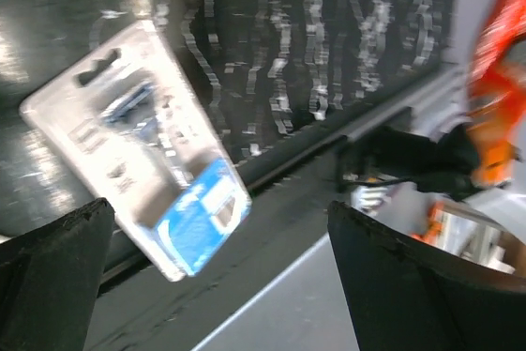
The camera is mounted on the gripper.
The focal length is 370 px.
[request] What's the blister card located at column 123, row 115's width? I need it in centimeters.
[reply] roughly 10.3 cm
